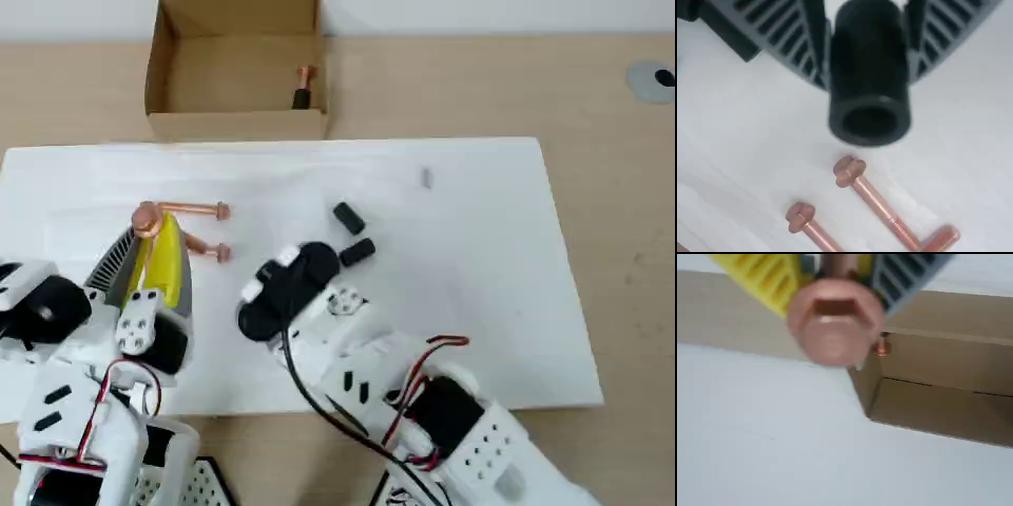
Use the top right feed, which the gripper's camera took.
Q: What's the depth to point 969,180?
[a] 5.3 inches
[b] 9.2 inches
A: b
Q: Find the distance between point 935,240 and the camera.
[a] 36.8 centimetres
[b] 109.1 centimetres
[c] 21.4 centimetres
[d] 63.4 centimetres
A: c
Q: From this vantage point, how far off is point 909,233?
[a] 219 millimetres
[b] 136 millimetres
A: a
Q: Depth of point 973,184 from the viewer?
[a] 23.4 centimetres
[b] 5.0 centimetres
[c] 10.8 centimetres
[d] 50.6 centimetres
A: a
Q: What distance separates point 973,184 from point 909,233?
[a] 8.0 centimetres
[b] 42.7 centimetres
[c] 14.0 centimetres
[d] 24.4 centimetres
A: a
